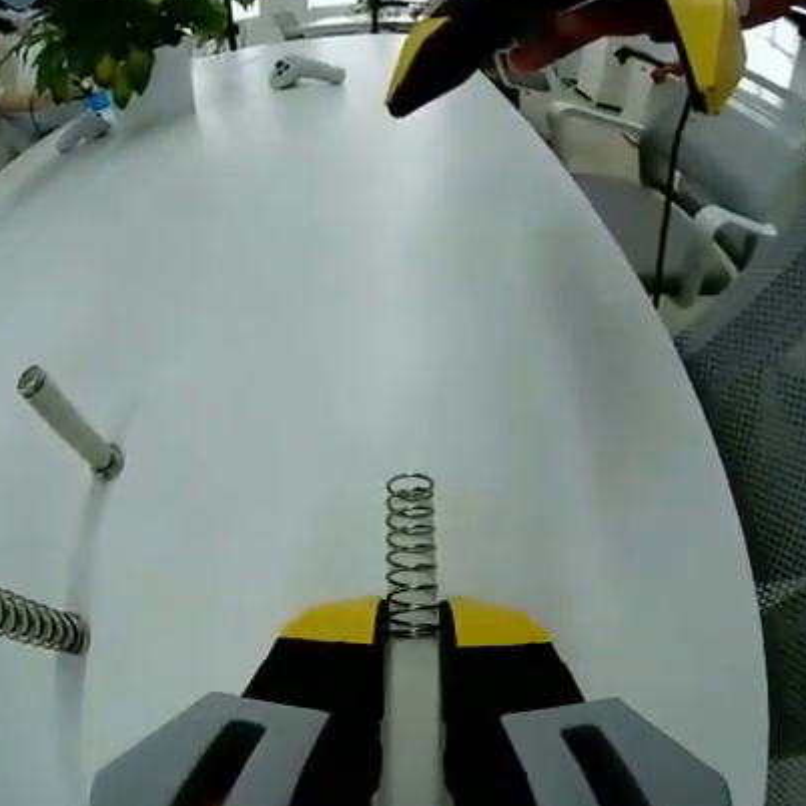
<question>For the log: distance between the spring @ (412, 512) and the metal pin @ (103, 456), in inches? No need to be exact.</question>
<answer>Approx. 5 inches</answer>
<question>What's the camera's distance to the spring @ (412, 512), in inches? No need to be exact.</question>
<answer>Approx. 6 inches</answer>
